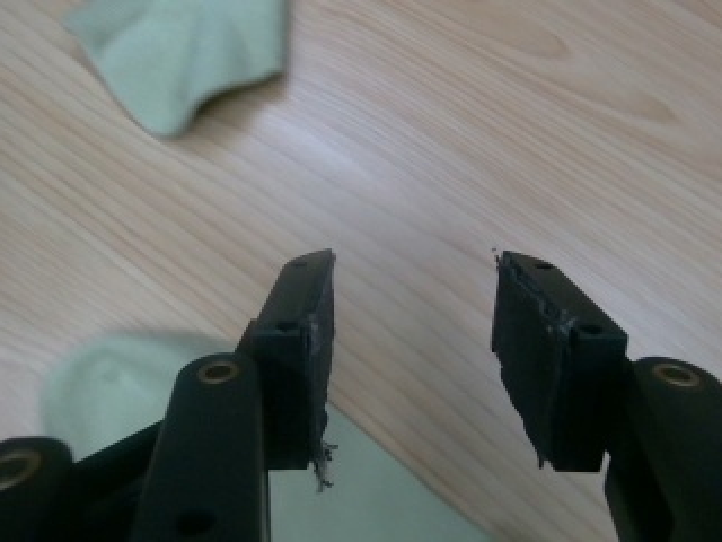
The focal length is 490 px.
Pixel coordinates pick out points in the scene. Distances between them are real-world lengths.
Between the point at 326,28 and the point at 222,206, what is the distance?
84mm

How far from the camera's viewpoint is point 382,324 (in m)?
0.166

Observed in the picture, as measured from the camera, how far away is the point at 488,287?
17.1 cm

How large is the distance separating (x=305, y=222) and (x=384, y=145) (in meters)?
0.042

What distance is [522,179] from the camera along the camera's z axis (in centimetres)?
18.2

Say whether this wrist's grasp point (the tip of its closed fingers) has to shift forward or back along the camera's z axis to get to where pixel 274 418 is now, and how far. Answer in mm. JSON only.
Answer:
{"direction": "back", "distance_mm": 36}

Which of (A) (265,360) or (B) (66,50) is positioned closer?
(A) (265,360)

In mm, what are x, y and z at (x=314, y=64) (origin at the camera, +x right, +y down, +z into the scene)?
(-18, -80, 189)

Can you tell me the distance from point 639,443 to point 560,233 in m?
0.125

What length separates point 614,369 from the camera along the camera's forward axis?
72mm

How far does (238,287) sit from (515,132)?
11.9cm

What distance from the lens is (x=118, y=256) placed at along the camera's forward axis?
0.546 ft

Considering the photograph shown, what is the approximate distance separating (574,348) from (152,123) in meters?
0.164

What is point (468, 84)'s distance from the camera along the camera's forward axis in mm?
191

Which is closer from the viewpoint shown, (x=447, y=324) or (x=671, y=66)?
(x=447, y=324)

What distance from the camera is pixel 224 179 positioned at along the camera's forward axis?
17.5 centimetres

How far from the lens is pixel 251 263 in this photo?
0.168 metres

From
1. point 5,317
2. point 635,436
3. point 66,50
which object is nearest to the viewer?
point 635,436

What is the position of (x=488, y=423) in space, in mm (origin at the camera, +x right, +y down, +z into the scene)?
(42, 50, 160)

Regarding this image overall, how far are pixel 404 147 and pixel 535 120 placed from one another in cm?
5.3

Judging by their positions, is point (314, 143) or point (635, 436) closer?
point (635, 436)

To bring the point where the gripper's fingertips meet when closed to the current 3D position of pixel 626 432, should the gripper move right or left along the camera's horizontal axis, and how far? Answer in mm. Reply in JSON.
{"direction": "right", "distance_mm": 28}

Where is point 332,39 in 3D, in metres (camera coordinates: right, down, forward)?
(-0.011, -0.091, 0.192)

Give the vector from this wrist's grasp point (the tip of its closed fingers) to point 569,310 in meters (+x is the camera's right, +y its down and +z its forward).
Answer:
(0.023, -0.002, -0.036)

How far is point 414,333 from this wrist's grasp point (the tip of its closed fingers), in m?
0.055

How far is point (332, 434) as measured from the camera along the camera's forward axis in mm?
156

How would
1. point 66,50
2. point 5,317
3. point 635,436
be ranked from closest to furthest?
point 635,436 < point 5,317 < point 66,50
